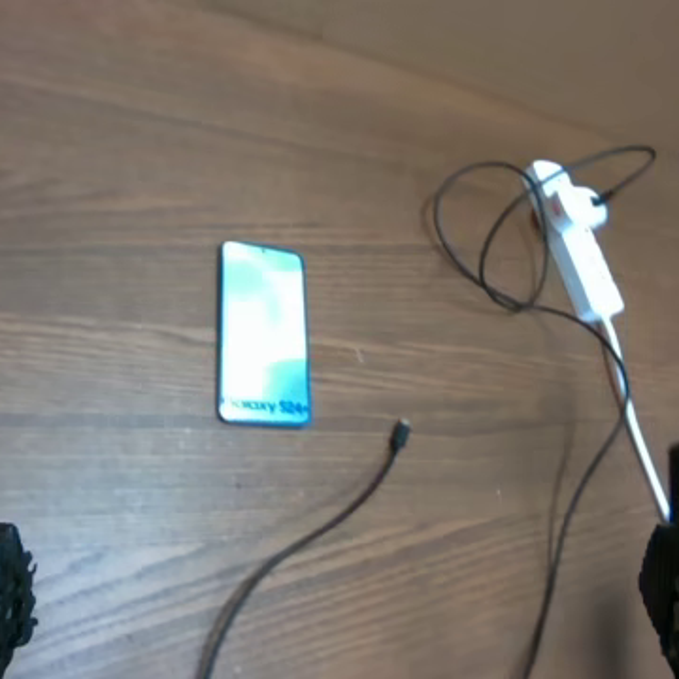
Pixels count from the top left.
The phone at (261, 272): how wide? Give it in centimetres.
~7.4 cm
